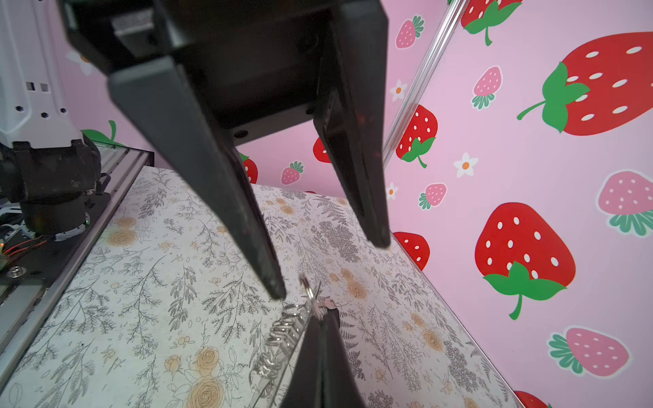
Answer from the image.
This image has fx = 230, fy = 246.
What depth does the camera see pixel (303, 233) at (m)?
Depth: 0.593 m.
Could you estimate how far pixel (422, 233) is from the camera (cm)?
Roughly 69.9 cm.
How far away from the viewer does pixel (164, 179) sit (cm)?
The camera is 56.7 cm from pixel (164, 179).
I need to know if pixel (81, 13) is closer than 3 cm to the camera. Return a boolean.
False
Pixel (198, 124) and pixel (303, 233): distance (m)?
Looks like 0.537 m.
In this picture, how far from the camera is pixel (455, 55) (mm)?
About 677 mm from the camera.
